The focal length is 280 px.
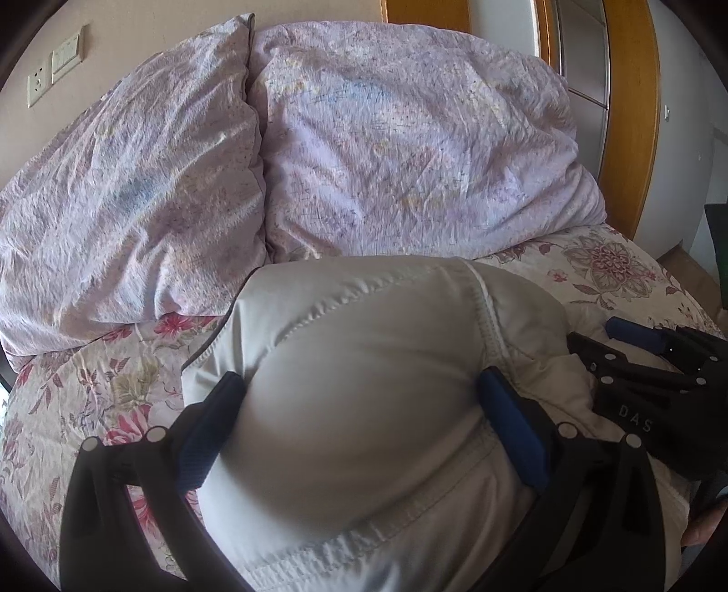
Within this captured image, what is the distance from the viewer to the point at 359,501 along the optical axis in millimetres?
72

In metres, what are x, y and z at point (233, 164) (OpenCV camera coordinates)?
(-0.133, -0.137, 0.242)

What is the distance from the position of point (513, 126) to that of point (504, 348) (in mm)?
297

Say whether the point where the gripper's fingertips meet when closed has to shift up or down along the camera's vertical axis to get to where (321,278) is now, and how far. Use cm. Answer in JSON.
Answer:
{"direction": "up", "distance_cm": 4.3}

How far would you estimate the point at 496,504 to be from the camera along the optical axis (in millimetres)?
65

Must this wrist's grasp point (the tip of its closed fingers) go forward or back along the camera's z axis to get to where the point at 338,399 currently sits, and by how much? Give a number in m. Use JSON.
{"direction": "back", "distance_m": 0.039}

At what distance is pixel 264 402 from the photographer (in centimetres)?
9.5

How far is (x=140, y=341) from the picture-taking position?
0.766 ft

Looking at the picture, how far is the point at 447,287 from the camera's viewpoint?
0.395ft

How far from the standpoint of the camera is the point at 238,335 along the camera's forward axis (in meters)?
0.116

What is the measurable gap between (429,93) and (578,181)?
11.04 inches

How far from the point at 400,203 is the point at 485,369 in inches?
8.60

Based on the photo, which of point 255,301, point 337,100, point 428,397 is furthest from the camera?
point 337,100

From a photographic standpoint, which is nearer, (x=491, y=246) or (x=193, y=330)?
(x=193, y=330)

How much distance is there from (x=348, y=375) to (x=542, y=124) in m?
0.448

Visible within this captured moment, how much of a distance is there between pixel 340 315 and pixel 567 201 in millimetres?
400

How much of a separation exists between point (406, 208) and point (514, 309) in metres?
0.195

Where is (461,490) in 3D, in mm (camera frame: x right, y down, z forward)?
(33, 64, 72)

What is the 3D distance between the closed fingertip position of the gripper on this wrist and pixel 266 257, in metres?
0.191

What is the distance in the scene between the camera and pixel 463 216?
299mm

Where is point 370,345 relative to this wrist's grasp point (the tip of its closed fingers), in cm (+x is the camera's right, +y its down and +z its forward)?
(0.3, -1.7, -2.9)

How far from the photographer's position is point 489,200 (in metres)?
0.298

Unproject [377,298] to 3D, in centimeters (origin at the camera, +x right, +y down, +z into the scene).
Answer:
(0.6, 0.0, 11.3)

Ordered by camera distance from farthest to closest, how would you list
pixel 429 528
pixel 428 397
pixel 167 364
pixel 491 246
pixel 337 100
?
pixel 491 246, pixel 337 100, pixel 167 364, pixel 428 397, pixel 429 528

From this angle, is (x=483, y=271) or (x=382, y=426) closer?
(x=382, y=426)

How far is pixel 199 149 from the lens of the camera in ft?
0.718

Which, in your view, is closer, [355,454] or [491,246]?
[355,454]
